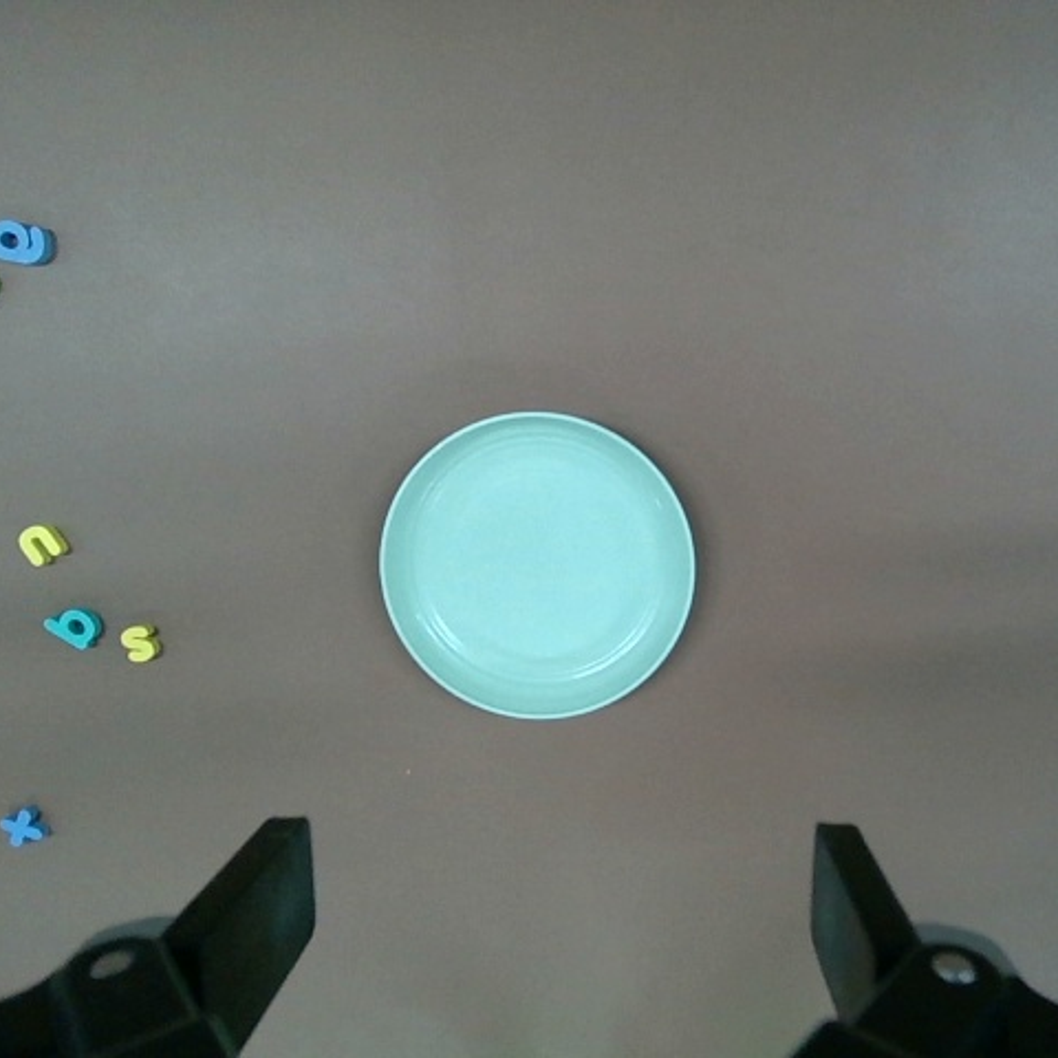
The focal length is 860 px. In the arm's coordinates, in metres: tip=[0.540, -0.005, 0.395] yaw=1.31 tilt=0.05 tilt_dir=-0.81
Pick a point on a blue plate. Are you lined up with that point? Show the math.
Blue plate: pixel (536, 538)
Going straight down, the gripper lands at: (620, 528)
Error right in the image ≈ -0.054 m
Error up in the image ≈ -0.006 m
Image right, in the arm's axes = (cos(yaw), sin(yaw)) = (cos(1.31), sin(1.31)) = (0.258, 0.966)
Image up, in the arm's axes = (-sin(yaw), cos(yaw)) = (-0.966, 0.258)
Move = error right · image right + error up · image up = -0.054 · (0.258, 0.966) + (-0.006) · (-0.966, 0.258) = (-0.008, -0.054) m
New position = tip + move = (0.540, -0.005) + (-0.008, -0.054) = (0.532, -0.059) m
Length of the move = √((-0.008)² + (-0.054)²) = 0.055 m
Lined up (within 0.02 m)? 0.055 ≥ 0.02, so no
